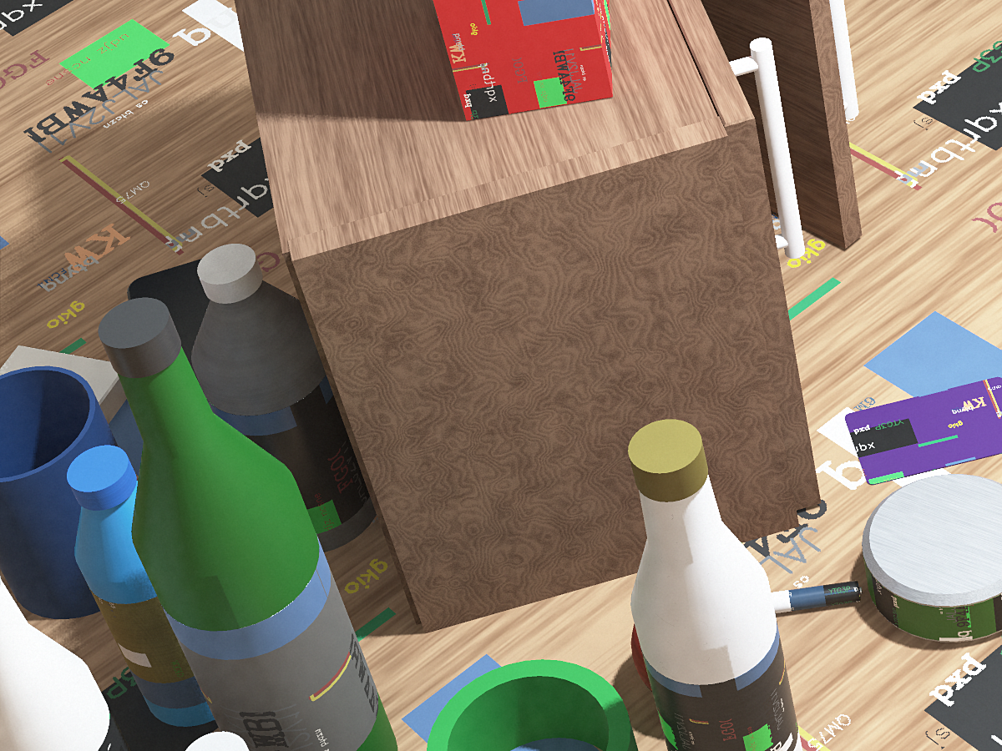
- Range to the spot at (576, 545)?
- 4.0ft
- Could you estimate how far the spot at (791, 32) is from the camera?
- 4.2ft
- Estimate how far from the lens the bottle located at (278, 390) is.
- 3.9ft
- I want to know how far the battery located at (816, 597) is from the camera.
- 3.9ft
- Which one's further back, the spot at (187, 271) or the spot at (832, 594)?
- the spot at (187, 271)
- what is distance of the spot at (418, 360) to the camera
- 3.6ft
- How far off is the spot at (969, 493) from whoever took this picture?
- 3.8ft
